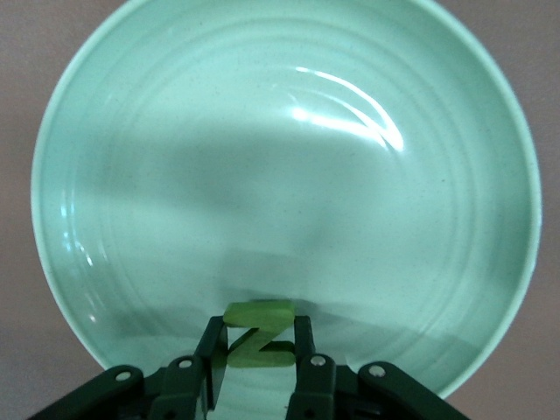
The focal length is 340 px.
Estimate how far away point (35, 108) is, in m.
0.155
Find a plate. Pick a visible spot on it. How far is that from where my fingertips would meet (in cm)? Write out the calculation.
Where the fingertips would meet: at (259, 334), depth ≈ 16.4 cm
Plate: at (325, 155), depth ≈ 14.5 cm
Ahead = object depth - fingertip depth = 14.5 - 16.4 = -1.9 cm
Right of the fingertips ≈ 3.0 cm
Down from the fingertips ≈ -8.4 cm
Distance = √(ahead² + right² + down²) = √((-1.9)² + 3.0² + (-8.4)²) = 9.1 cm
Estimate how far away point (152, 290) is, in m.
0.164
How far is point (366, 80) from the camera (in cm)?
13.6
